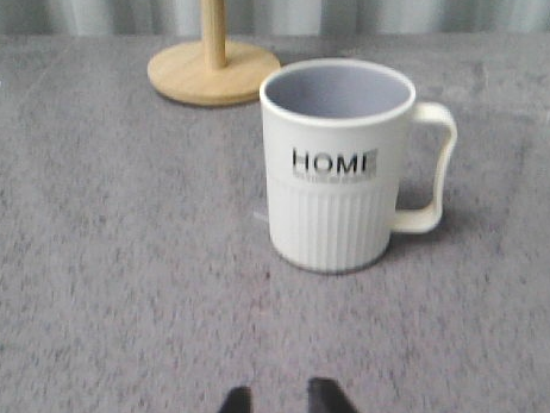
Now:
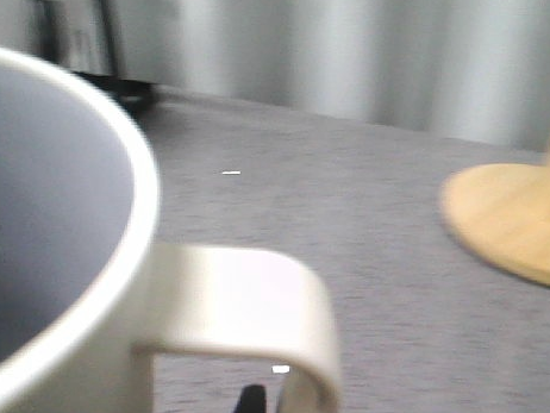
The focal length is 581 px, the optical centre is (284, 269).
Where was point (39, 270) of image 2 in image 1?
out of view
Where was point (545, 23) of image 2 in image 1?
out of view
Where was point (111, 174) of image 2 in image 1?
out of view
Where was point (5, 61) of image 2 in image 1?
out of view
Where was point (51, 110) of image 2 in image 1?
out of view
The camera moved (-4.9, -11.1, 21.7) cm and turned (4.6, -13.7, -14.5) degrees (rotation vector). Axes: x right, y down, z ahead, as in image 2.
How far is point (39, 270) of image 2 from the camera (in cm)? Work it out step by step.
Match in image 1: out of view, so can't triangulate
Depth ~ 10.5 cm
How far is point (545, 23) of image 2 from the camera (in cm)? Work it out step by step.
Match in image 1: out of view, so can't triangulate
Depth ~ 44.7 cm
